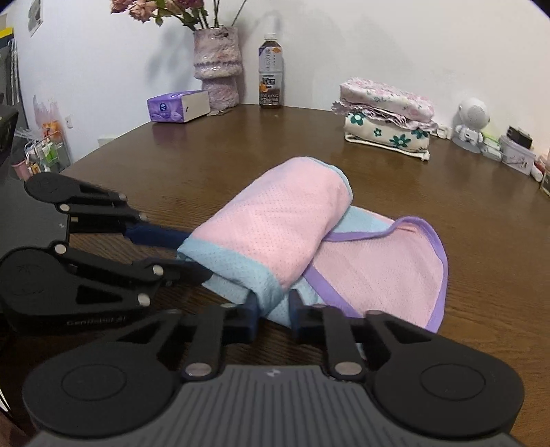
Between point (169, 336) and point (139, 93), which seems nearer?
point (169, 336)

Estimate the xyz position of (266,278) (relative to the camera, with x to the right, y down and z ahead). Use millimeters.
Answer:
(-4, 26, 147)

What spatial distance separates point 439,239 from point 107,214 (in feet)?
0.899

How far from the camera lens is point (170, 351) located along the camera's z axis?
69 mm

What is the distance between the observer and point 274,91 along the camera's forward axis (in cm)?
59.3

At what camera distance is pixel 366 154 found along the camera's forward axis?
38.1 centimetres

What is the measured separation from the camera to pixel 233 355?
0.475ft

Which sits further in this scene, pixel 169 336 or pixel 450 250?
pixel 450 250

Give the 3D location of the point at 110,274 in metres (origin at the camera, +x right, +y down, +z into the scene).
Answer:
(-0.087, 0.022, 0.115)

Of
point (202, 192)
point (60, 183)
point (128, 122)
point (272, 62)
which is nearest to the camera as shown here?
point (60, 183)

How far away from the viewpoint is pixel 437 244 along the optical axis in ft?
0.678

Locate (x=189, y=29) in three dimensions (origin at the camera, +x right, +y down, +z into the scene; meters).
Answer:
(-0.274, -0.654, 0.600)

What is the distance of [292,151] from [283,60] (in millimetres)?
397

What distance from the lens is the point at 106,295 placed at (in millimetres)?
104

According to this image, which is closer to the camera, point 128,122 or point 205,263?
point 205,263

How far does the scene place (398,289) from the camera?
17.6 cm

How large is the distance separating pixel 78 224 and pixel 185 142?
0.344 m

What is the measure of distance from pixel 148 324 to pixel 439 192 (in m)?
0.356

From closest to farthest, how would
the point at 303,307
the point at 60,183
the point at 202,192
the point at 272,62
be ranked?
the point at 303,307, the point at 60,183, the point at 202,192, the point at 272,62

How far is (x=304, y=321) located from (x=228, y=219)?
0.103m

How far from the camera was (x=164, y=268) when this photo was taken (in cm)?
14.5

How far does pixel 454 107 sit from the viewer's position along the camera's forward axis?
47.4cm

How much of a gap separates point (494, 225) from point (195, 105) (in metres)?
0.632
